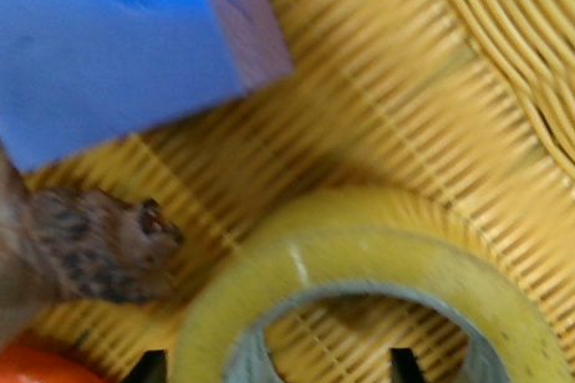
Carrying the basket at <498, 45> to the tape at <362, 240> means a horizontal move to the left in the frame.
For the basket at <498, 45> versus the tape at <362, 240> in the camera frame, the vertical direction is up.
